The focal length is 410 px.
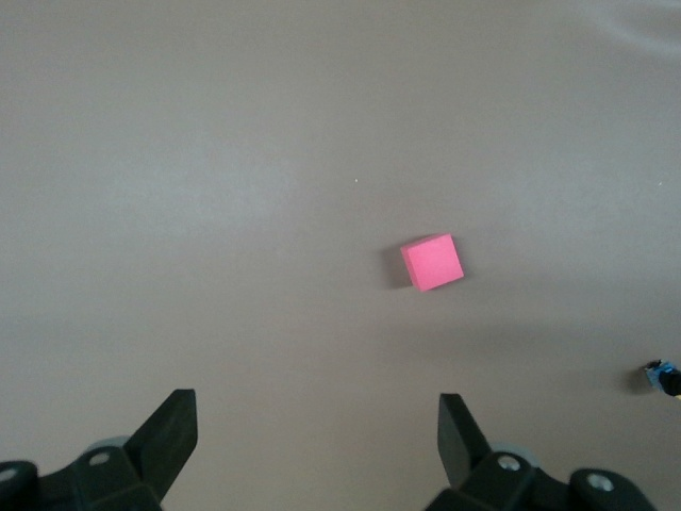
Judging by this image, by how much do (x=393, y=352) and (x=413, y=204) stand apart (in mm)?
216

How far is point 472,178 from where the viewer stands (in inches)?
23.00

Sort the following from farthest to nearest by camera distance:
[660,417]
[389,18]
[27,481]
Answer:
[660,417] > [389,18] > [27,481]

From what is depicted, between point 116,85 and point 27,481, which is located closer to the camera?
point 27,481

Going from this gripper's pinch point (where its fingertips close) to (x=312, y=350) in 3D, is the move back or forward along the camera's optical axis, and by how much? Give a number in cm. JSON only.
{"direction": "forward", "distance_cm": 43.8}

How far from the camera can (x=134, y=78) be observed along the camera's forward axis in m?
0.58

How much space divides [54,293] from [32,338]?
0.08 meters

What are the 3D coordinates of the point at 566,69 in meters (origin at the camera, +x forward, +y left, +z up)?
(0.573, -0.312, 0.267)

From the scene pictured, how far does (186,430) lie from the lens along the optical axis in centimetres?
14.3

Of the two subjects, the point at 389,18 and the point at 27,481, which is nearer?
the point at 27,481

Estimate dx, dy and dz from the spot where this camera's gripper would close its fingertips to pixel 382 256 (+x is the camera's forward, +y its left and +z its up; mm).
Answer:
(428, -66, 68)

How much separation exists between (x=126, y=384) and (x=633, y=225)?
2.547 feet

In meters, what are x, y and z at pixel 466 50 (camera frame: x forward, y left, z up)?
(0.572, -0.171, 0.292)

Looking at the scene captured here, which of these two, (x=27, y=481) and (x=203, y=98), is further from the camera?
(x=203, y=98)

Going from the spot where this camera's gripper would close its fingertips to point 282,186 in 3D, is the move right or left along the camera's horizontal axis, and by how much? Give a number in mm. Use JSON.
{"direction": "left", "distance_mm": 77}

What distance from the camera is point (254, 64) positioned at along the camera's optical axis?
574 millimetres

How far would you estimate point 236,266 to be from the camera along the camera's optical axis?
0.59m

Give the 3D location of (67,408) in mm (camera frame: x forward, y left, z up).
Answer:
(609, 412, -221)

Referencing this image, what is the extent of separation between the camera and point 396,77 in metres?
0.57

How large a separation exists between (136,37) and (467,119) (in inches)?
18.82

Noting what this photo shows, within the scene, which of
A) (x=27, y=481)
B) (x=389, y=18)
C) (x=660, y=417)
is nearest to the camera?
(x=27, y=481)

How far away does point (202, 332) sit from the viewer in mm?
601

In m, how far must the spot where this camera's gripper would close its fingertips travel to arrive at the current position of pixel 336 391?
0.46

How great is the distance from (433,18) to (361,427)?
1.947ft

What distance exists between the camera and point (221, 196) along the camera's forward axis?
0.59 meters

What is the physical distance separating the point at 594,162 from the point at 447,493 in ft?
2.06

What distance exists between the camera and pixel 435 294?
59.6 cm
